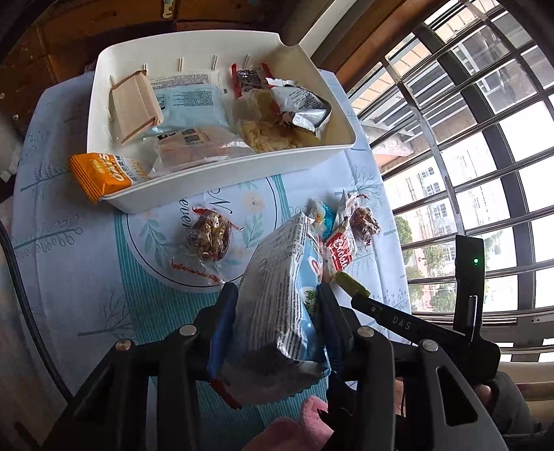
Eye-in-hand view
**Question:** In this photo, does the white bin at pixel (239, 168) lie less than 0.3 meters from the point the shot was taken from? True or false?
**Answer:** true

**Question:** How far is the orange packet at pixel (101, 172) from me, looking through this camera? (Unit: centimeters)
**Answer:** 13.5 centimeters

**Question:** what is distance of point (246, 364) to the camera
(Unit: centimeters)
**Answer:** 7.9 centimeters

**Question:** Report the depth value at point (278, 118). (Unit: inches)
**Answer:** 11.6 inches

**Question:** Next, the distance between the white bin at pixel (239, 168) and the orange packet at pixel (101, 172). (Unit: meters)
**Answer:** 0.137 meters

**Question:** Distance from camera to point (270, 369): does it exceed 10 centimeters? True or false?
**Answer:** false

